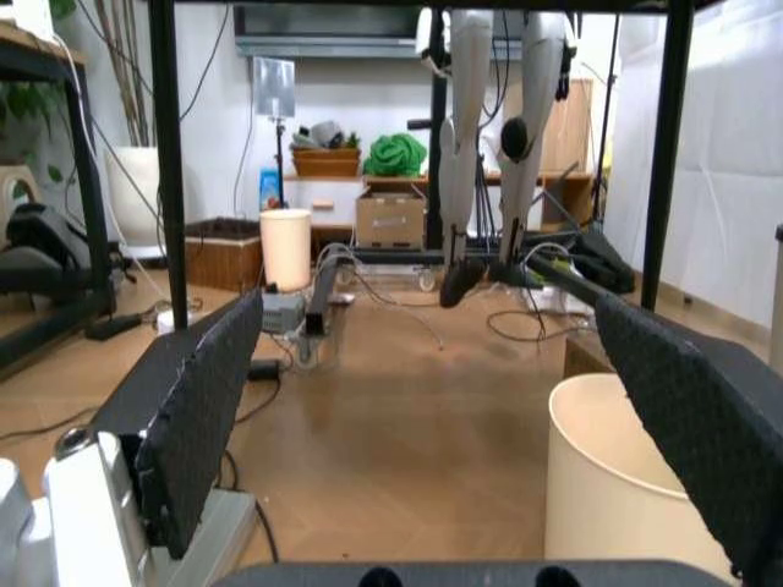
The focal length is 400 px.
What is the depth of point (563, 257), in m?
1.874
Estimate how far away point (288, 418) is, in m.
0.991
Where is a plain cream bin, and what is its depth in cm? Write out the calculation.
Location: (284, 226)
Edge pixels: (263, 250), (310, 250)
Apparent size = 310 − 263 = 47 px
Real size ≈ 21.0 cm
Distance = focal length × real size ÷ apparent size = 400 × 21.0 ÷ 47 = 178.7 cm
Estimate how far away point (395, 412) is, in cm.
102.5
